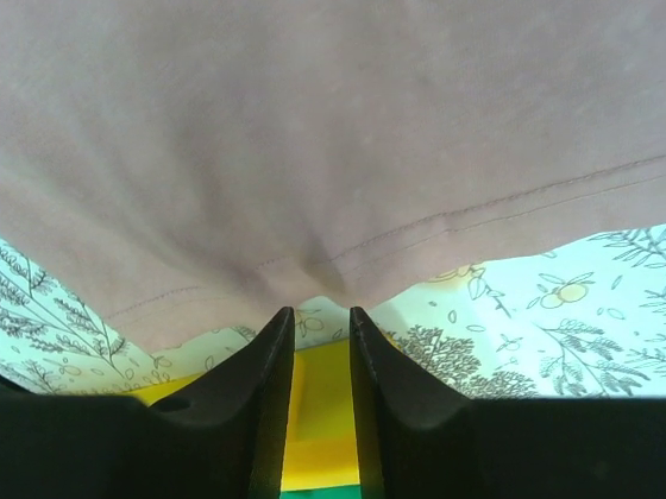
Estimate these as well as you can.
**Question:** In this picture, how far from the camera is the spot at (305, 119)? In metres, please. Tell me briefly.
**Answer:** The spot at (305, 119) is at a depth of 0.127 metres.

**Question:** In this picture, how far from the camera is the spot at (613, 423)? In metres, please. Tell me briefly.
**Answer:** The spot at (613, 423) is at a depth of 0.033 metres.

**Question:** In this picture, how far from the camera is the spot at (658, 433)? In metres, please. Tell me briefly.
**Answer:** The spot at (658, 433) is at a depth of 0.032 metres.

**Question:** In this picture, how far from the camera is the spot at (441, 126)? In metres, please. Tell me briefly.
**Answer:** The spot at (441, 126) is at a depth of 0.125 metres.

